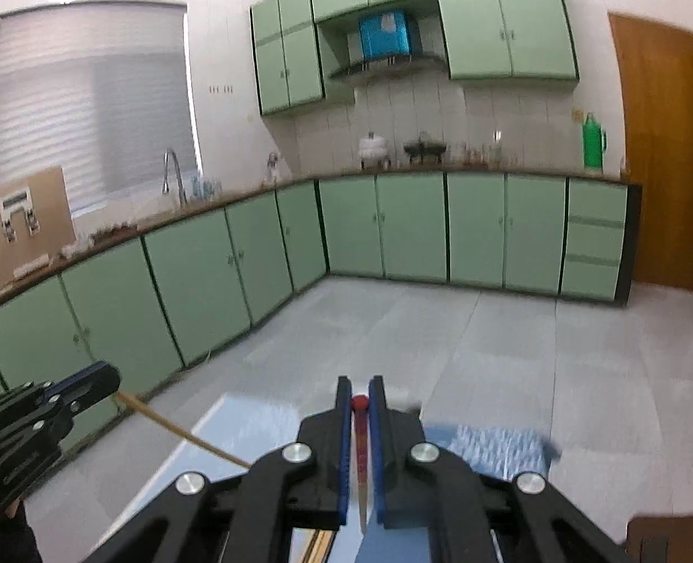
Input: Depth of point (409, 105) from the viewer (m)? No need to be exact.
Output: 2.35 m
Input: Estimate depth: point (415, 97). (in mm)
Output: 2303 mm
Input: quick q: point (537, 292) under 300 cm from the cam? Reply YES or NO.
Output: YES
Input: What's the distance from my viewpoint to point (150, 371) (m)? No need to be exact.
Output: 1.42 m
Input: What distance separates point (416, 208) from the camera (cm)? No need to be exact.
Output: 210 cm
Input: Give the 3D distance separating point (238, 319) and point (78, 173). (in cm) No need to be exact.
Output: 131 cm
